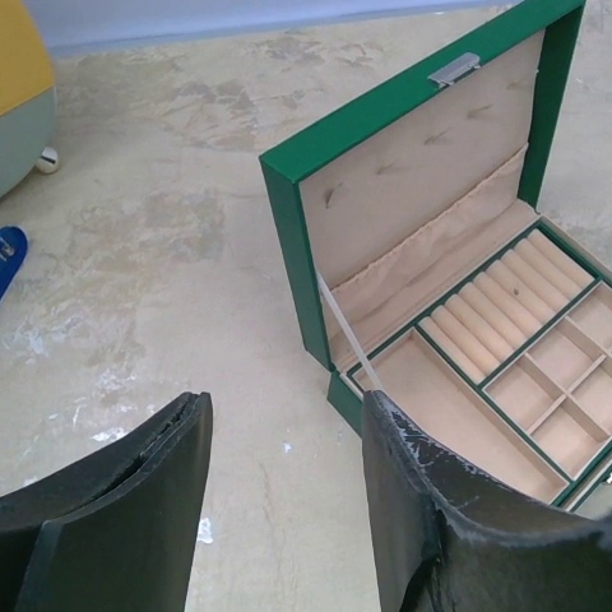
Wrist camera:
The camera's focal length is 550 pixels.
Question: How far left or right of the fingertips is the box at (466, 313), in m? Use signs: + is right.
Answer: 0.123

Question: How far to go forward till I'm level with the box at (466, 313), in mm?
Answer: 197

